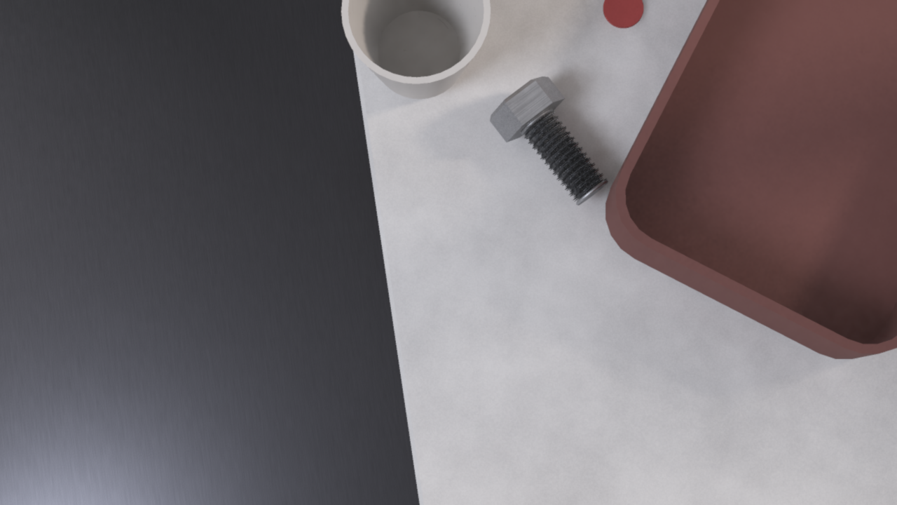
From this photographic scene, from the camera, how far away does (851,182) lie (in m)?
0.773

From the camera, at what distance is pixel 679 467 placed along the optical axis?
2.498 ft

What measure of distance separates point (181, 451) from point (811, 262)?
3.103 ft

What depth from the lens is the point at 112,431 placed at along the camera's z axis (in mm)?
1583

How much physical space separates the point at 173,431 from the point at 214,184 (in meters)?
0.253

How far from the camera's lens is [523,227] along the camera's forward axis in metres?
0.775

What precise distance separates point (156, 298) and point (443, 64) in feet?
2.887

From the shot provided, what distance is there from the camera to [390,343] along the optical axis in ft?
5.226

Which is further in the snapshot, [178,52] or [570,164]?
[178,52]

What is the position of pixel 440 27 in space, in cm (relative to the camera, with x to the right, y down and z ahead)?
(-0.4, -11.2, 78.3)

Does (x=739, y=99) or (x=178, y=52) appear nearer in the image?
(x=739, y=99)

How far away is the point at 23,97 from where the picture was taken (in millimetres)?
1623

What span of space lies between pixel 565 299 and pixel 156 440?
89.8 centimetres

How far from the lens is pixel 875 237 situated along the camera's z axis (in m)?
0.770

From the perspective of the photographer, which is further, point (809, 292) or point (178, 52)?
point (178, 52)

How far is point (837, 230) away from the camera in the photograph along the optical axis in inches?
30.32

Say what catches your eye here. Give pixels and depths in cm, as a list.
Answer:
- cup [416, 41]: 78.2 cm

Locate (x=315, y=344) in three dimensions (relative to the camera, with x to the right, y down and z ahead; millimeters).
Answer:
(-135, 92, 1593)
